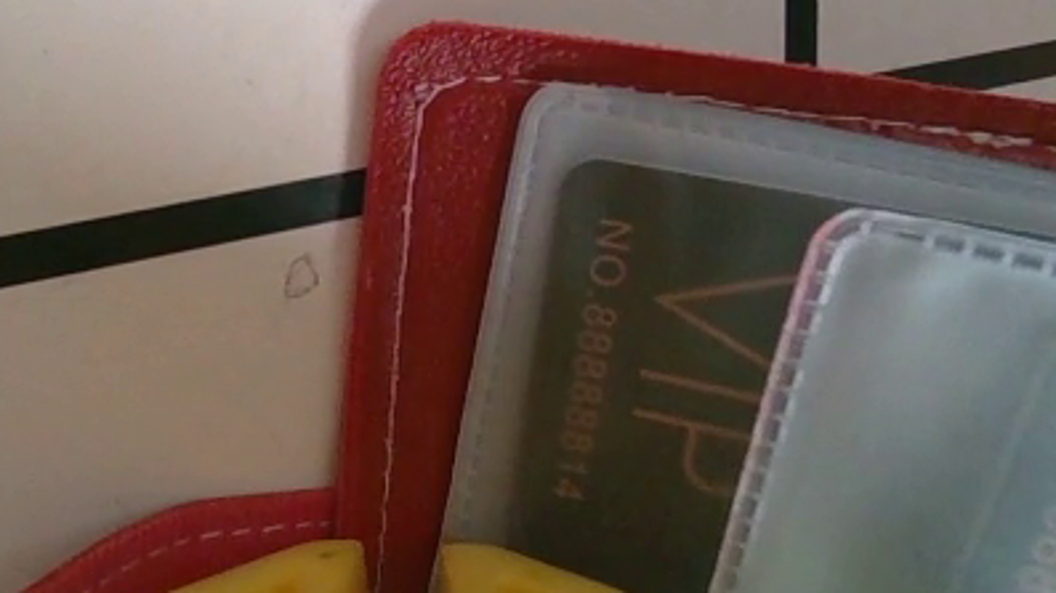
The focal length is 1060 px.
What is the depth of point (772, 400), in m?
0.078
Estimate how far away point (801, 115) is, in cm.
8.0
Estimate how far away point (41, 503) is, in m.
0.084
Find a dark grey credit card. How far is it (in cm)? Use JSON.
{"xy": [674, 267], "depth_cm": 7.9}
